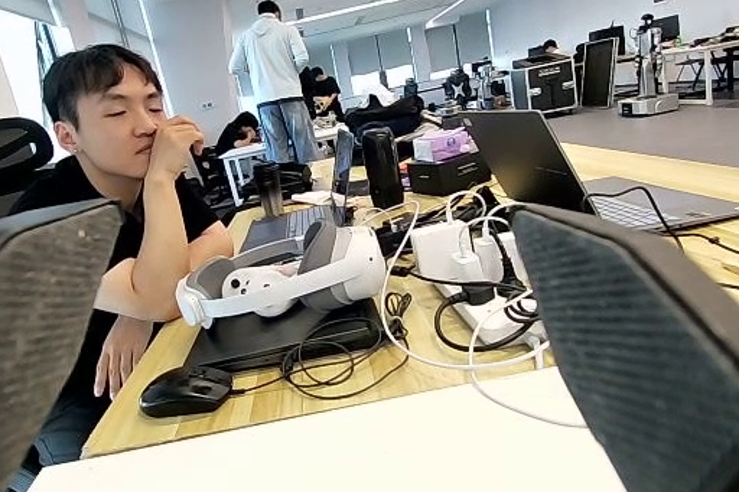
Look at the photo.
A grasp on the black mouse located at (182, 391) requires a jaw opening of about 5.2 centimetres.
